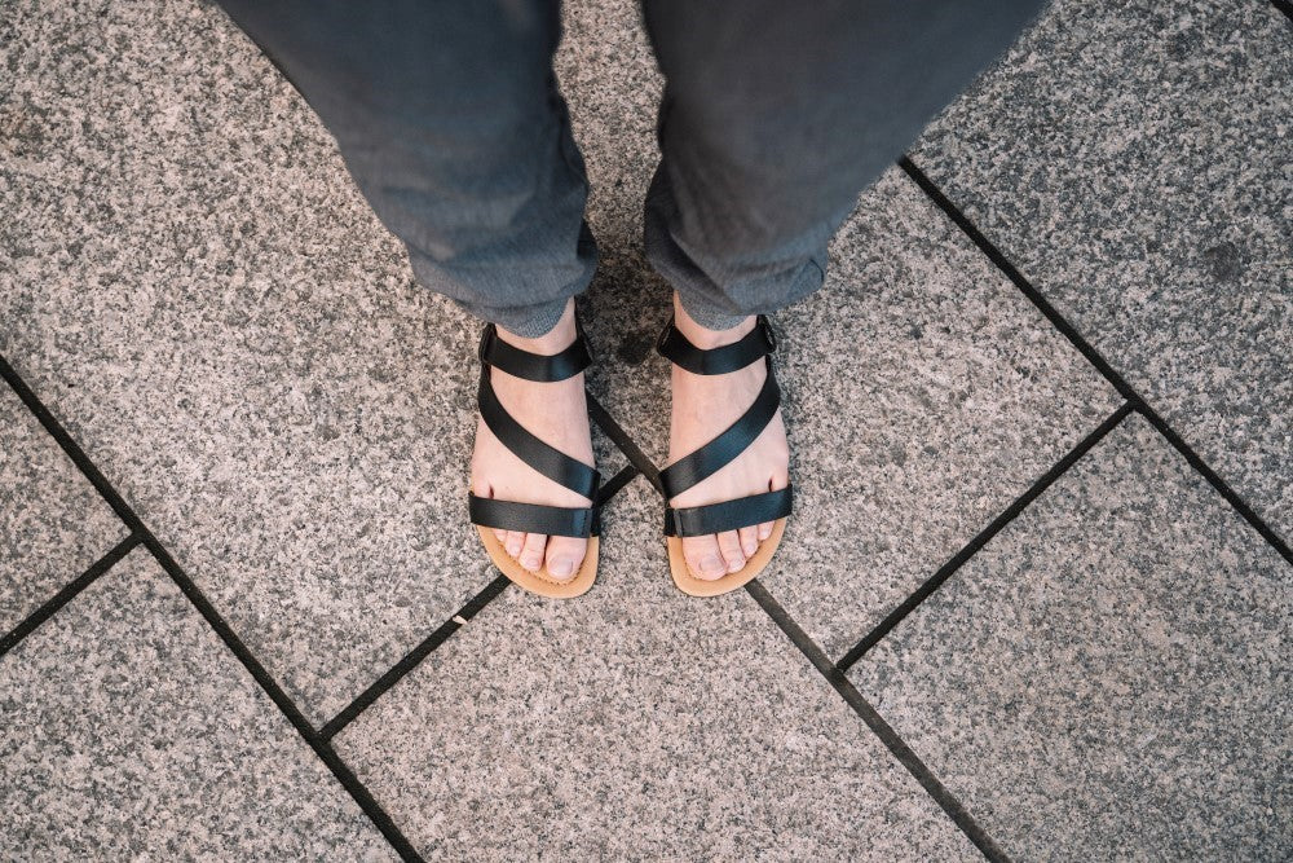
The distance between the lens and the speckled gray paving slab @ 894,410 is 774 millimeters.
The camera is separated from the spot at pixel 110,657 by 733 millimeters.
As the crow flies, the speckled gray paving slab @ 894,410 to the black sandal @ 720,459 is 142 millimeters.
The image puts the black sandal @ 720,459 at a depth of 735 millimeters.
